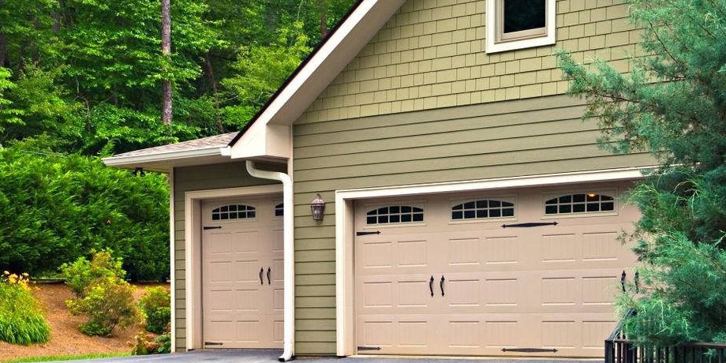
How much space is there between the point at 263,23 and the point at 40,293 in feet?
53.6

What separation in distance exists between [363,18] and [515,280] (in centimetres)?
342

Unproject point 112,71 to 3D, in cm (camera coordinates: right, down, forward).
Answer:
(-710, -312, 2962)

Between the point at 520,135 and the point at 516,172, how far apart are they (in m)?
0.40

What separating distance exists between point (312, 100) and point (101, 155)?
13780 mm

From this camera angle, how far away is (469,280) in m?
11.9

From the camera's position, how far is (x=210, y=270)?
14.3 meters

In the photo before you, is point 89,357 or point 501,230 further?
point 89,357

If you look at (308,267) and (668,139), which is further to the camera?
(308,267)

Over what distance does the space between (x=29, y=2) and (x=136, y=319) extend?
12.0 metres

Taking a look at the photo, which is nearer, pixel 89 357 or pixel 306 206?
pixel 306 206

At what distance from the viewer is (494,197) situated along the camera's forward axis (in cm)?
1175

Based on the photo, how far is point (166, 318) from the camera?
54.9 feet

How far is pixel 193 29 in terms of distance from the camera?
3074cm

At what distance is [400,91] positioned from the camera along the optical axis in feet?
40.3

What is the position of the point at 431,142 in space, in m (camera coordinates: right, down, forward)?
(0.78, -0.45, 11.98)

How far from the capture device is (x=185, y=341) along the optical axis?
46.8 ft

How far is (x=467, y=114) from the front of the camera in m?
11.7

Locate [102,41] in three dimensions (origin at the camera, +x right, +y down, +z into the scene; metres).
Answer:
(-7.15, -3.84, 28.68)

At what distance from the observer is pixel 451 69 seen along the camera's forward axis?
39.0 ft

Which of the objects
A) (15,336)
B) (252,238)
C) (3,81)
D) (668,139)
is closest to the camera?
(668,139)

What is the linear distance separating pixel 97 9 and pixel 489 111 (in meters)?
20.5

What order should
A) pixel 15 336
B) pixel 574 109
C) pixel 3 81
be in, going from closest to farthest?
1. pixel 574 109
2. pixel 15 336
3. pixel 3 81
